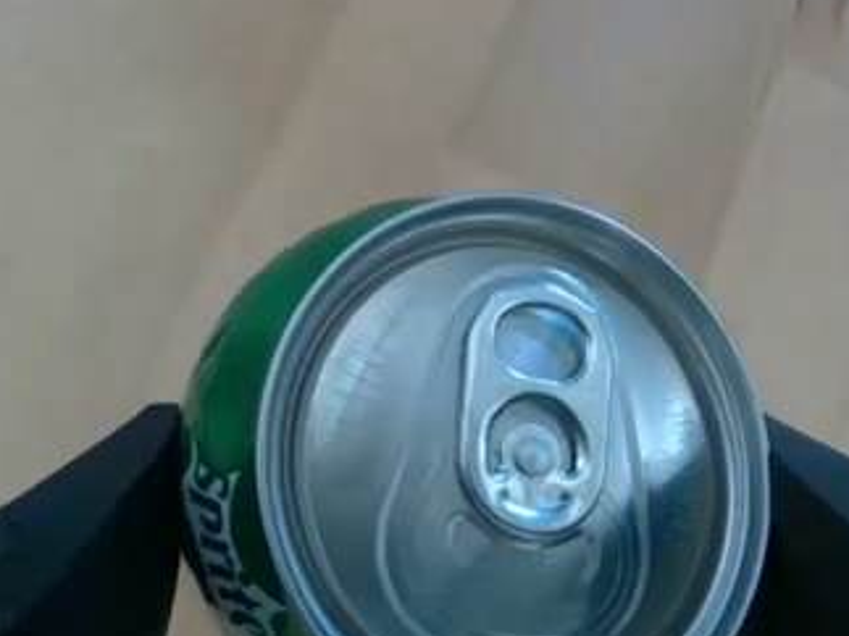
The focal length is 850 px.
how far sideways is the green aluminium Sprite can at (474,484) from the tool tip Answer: Right 0.3 cm.
